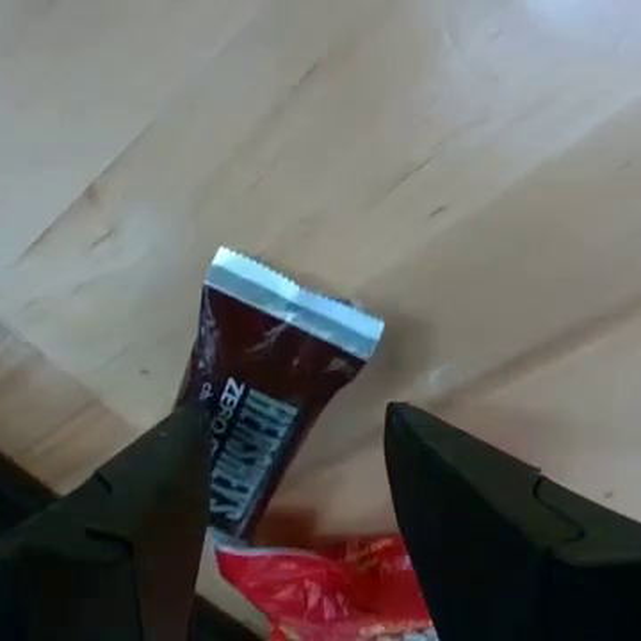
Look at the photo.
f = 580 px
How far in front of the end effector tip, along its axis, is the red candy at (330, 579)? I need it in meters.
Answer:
0.007 meters.
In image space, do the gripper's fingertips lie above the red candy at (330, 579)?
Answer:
Yes.
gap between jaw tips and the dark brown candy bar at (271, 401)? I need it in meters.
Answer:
0.010 meters.
